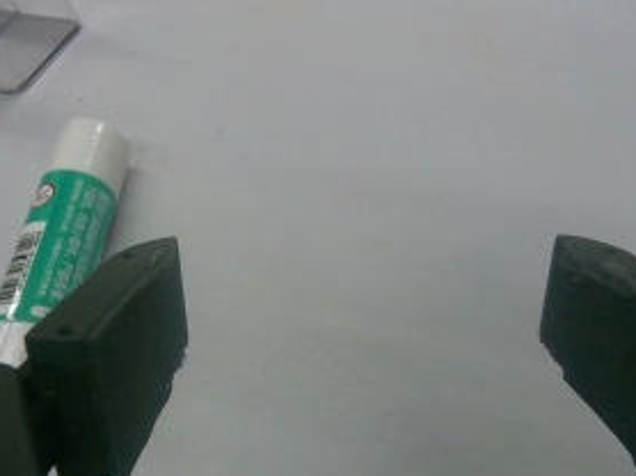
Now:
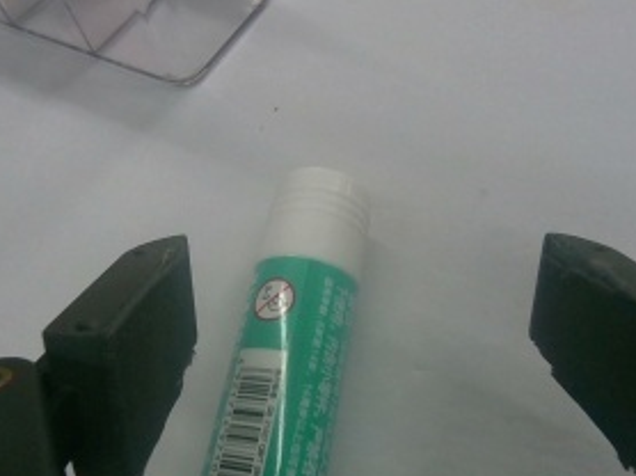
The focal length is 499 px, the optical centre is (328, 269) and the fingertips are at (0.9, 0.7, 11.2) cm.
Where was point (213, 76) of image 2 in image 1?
[37, 85]
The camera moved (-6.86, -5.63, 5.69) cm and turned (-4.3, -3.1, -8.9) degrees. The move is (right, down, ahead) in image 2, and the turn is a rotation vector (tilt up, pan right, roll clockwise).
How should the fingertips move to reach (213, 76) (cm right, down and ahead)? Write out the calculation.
In image 1: (37, 85)
Lens distortion: small
Without the rotation = (37, 85) rotated by (4.3, 3.1, 8.9) degrees = (97, 6)
Disparity in x = 97 - 213 = -116 px
Pixels from centre = 97 - 328 = -231 px
Depth = (focal length * move right - pixels from centre * move ahead) / disparity = (499 * (-6.86) - (-231) * 5.69) / (-116) = (-3423.14 - (-1314.39)) / (-116) = -2108.75 / (-116) = 18.2 cm
Right of the camera = (x - centre x) * depth / focal length = (213 - 328) * 18.2 / 499 = -4.2 cm
Down from the camera = (y - centre y) * depth / focal length = (76 - 269) * 18.2 / 499 = -7.0 cm
From the fingertips = (right, down, depth) - fingertips = (-4.2, -7.0, 18.2) - (0.9, 0.7, 11.2) = (-5.1, -7.7, 7.0) cm
If I closed now, would that point be between the fingertips? no
